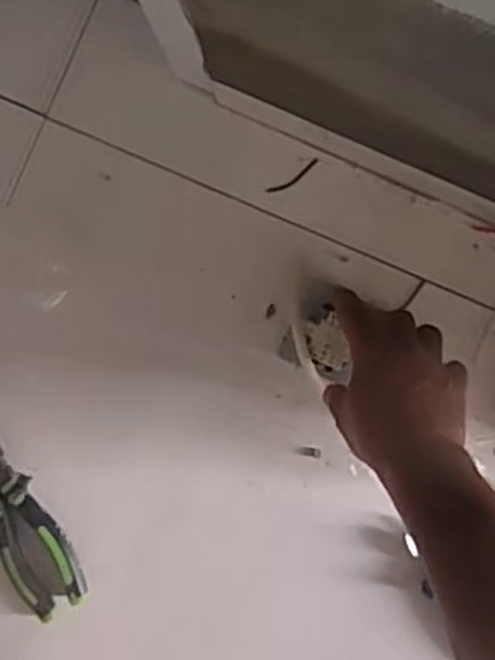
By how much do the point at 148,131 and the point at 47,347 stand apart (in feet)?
0.651

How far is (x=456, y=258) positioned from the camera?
671 millimetres

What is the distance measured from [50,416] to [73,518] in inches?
3.40

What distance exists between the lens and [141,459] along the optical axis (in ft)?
2.282

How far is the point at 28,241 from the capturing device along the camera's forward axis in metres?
0.657

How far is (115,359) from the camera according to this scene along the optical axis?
68.3 centimetres

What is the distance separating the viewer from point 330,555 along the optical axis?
68.9cm

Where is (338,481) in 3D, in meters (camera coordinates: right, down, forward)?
(0.074, 0.122, 0.676)

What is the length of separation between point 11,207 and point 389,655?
1.577ft

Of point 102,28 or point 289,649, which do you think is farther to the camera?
point 289,649

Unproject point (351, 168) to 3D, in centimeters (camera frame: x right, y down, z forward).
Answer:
(8.7, -13.6, 65.7)

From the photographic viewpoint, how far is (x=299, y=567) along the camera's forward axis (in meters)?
0.693

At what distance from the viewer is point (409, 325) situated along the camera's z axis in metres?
0.589

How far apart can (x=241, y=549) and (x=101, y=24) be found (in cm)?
44.9

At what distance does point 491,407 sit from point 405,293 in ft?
0.394

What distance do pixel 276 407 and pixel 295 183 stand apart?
187 mm

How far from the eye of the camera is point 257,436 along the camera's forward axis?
0.685 m

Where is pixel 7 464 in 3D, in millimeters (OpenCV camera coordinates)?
(-194, 106, 669)

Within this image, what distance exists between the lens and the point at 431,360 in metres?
0.555
